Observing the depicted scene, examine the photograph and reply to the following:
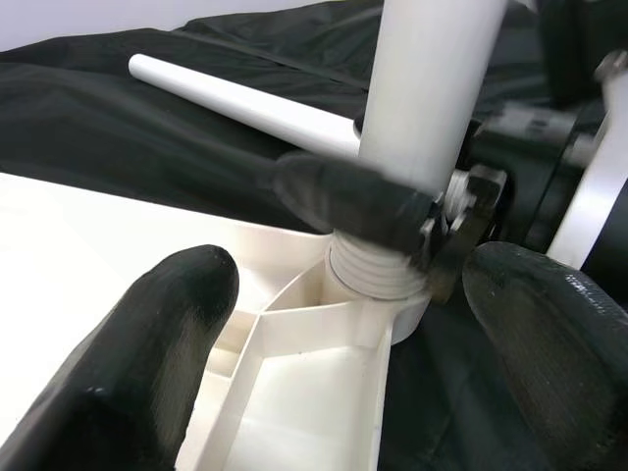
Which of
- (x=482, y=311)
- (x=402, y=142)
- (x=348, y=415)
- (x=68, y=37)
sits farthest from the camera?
(x=68, y=37)

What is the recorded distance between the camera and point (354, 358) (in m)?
0.204

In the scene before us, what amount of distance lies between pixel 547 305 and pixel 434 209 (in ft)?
0.184

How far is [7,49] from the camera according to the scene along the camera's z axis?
434 millimetres

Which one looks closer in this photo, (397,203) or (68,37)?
(397,203)

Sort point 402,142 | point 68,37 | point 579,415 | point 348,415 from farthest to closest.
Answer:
point 68,37
point 348,415
point 402,142
point 579,415

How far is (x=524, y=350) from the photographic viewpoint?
7.7 centimetres

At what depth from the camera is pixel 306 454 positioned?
171 millimetres

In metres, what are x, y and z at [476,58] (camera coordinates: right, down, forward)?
(0.045, -0.050, 0.113)

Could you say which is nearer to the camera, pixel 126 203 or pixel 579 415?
pixel 579 415

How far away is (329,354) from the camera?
20.6 cm

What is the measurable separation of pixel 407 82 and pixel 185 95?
1.222 ft

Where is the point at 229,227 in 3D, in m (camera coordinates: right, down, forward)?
(-0.050, -0.004, 0.226)

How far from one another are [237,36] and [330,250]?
0.567 metres

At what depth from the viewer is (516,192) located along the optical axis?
12.4 cm

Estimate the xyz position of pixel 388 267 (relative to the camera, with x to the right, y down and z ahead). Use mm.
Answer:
(30, 14, 171)

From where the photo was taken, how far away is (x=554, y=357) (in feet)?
0.222

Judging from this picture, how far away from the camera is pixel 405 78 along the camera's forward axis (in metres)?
0.118

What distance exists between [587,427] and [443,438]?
0.150 m

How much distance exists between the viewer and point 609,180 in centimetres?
10.8

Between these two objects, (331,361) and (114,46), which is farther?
(114,46)

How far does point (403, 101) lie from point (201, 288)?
3.39 inches

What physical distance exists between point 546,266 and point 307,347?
148mm
